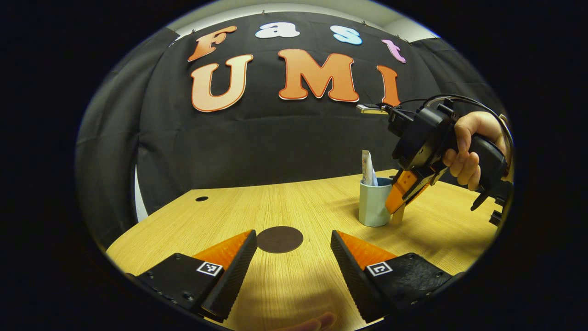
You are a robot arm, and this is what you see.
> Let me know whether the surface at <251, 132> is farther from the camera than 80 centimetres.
No
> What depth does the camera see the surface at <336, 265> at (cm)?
Roughly 17.9 centimetres from the viewpoint.
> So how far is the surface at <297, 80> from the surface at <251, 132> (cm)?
32.4 centimetres
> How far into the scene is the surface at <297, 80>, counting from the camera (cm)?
Somewhere near 51.7 centimetres.
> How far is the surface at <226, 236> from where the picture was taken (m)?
Close to 0.270 metres.
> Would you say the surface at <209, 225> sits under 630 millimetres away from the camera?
Yes
